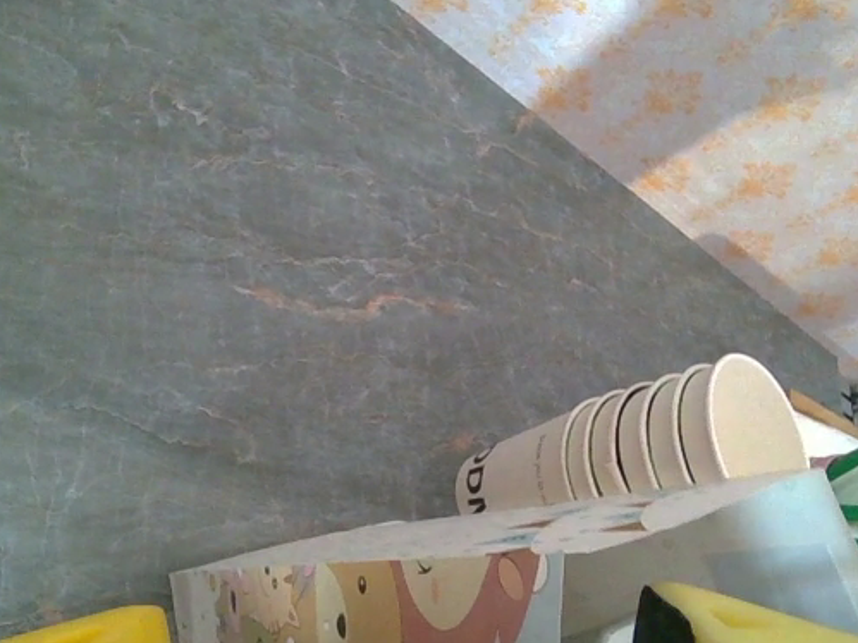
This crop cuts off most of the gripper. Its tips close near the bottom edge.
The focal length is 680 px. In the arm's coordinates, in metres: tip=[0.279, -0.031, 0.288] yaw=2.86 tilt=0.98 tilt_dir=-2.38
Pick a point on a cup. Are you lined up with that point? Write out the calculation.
Cup: at (521, 471)
Going straight down, the gripper lands at: (47, 617)
Error right in the image ≈ 0.232 m
Error up in the image ≈ 0.080 m
Image right, in the arm's axes = (cos(yaw), sin(yaw)) = (cos(2.86), sin(2.86)) = (-0.961, 0.278)
Image up, in the arm's axes = (-sin(yaw), cos(yaw)) = (-0.278, -0.961)
Move = error right · image right + error up · image up = 0.232 · (-0.961, 0.278) + 0.080 · (-0.278, -0.961) = (-0.245, -0.012) m
Target = tip + move = (0.279, -0.031) + (-0.245, -0.012) = (0.034, -0.043) m
Length of the move = √((-0.245)² + (-0.012)²) = 0.245 m
Lined up (within 0.02 m)? 0.245 ≥ 0.02, so no
